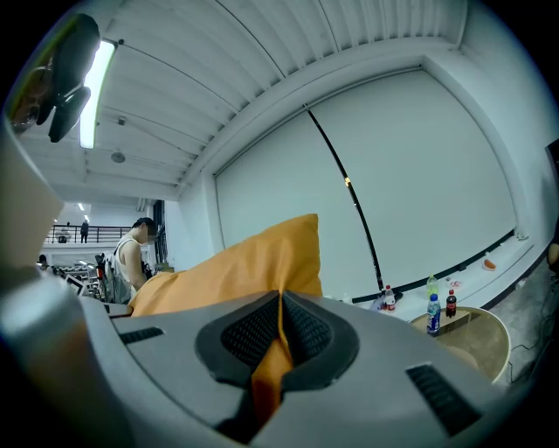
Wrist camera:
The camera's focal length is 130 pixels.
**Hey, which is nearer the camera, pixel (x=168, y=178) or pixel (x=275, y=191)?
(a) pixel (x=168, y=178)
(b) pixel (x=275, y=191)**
b

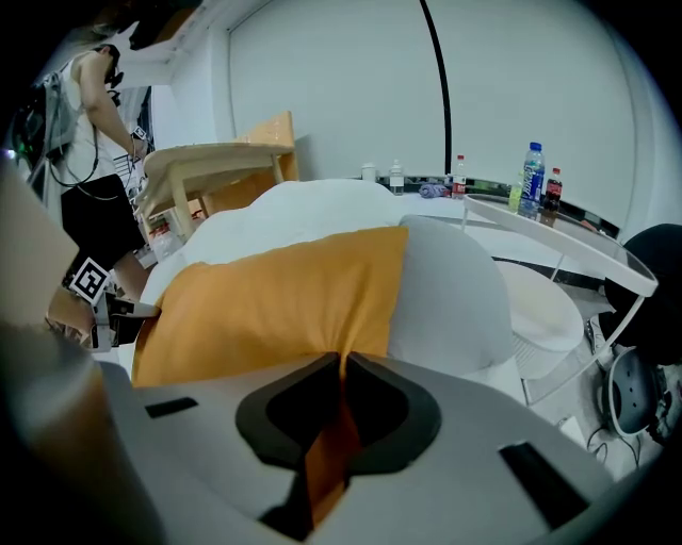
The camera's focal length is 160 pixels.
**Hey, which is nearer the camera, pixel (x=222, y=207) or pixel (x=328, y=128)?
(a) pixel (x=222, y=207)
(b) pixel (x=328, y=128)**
b

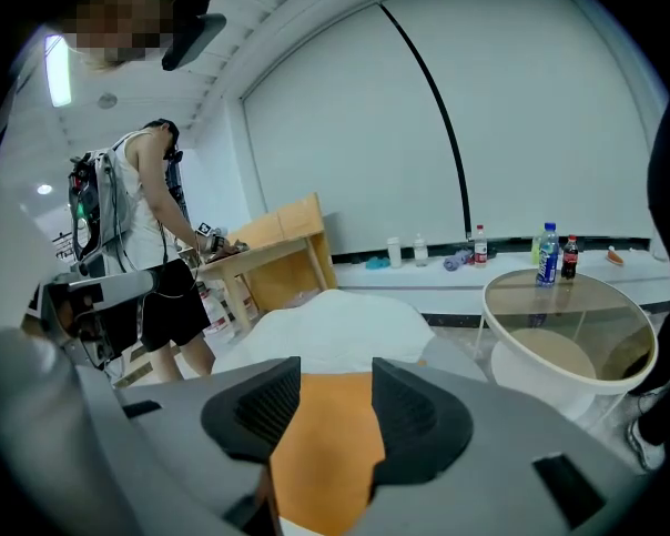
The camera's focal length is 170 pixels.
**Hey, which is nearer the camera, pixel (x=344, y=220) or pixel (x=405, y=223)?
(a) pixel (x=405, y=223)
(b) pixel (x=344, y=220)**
a

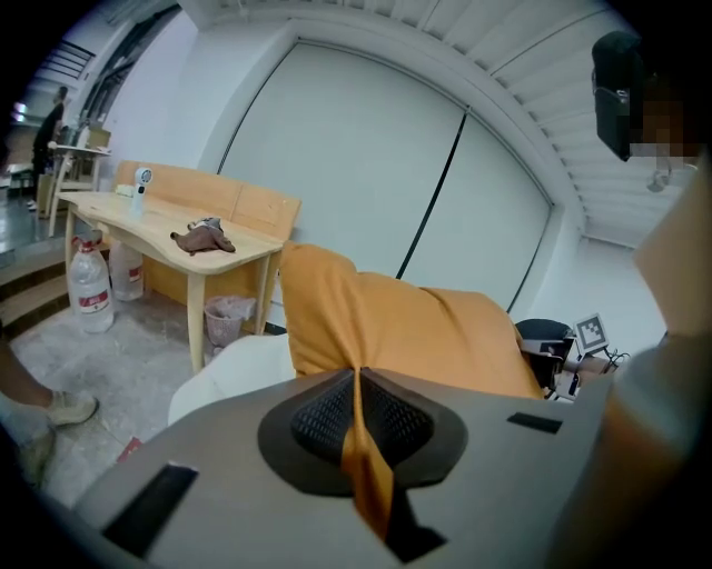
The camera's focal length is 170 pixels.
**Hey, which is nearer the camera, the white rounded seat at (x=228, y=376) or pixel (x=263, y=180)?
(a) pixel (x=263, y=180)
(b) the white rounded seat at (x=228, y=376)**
b

